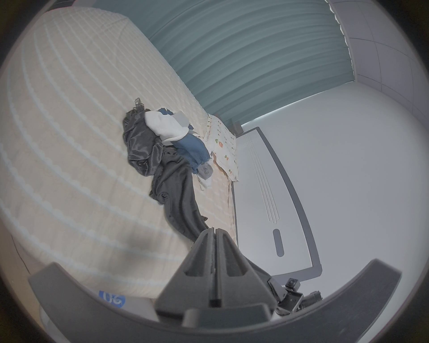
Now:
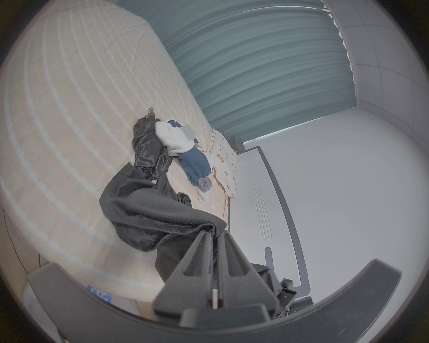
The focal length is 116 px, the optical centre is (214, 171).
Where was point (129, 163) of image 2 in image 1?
[121, 158]
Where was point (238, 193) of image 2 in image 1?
[241, 176]
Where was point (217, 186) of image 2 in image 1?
[218, 171]
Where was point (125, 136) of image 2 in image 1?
[115, 132]
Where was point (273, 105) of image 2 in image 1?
[268, 83]
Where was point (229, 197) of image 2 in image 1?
[232, 181]
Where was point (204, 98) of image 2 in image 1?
[196, 83]
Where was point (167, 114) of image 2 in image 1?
[157, 103]
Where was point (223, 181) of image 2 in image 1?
[224, 166]
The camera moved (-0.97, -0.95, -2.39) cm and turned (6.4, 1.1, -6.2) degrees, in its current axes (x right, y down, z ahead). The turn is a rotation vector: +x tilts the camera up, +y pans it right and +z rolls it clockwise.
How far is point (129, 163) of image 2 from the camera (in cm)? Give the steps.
Same point in image 1: (121, 158)
Lens distortion: too large to triangulate
Estimated depth: about 29.4 cm
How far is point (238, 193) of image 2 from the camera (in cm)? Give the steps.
Same point in image 1: (241, 176)
Lens distortion: small
Corrected for the turn = (241, 176) rotated by (-6.4, -1.1, 6.2) degrees = (238, 192)
Shift in y = 192 - 193 = -1 px, too small to triangulate
Estimated depth: about 98.4 cm
